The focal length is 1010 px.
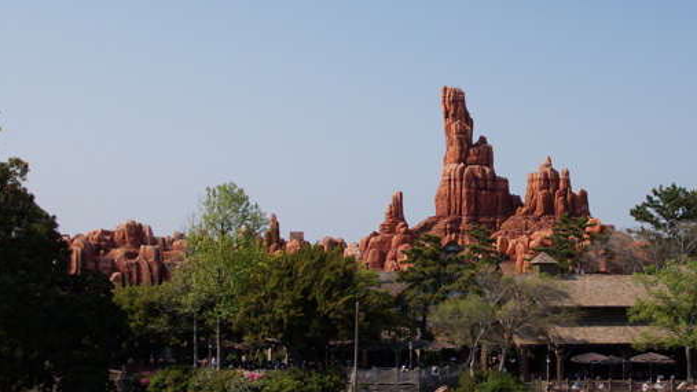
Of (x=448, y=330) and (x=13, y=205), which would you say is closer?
(x=13, y=205)

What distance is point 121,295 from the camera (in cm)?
5588

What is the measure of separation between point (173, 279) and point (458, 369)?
1868 centimetres

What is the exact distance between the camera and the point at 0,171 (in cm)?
2890

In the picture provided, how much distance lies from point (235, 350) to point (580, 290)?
2038 centimetres

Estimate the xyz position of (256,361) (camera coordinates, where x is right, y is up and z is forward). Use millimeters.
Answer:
(-4686, -8541, 53166)

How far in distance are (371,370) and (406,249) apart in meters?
9.56

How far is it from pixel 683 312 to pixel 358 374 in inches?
599

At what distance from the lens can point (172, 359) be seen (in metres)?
59.6

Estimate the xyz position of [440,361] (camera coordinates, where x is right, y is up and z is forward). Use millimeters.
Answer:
(4848, -8694, 52893)

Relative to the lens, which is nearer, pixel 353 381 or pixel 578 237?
pixel 353 381

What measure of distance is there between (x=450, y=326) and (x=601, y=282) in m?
10.3

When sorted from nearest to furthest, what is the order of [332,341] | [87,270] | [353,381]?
[87,270], [353,381], [332,341]

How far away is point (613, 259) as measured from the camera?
227 ft

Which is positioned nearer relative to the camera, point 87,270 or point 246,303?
point 87,270

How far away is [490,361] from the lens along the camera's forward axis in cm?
5095

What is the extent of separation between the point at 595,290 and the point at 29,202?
30.8 m

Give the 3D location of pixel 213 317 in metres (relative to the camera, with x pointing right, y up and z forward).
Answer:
(-6.85, -6.25, 53.31)

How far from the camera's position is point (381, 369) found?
45.7 metres

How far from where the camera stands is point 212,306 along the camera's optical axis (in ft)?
180

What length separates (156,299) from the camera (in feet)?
180

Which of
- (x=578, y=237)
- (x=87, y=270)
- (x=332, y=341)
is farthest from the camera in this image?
(x=578, y=237)

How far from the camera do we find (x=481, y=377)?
43.6 meters
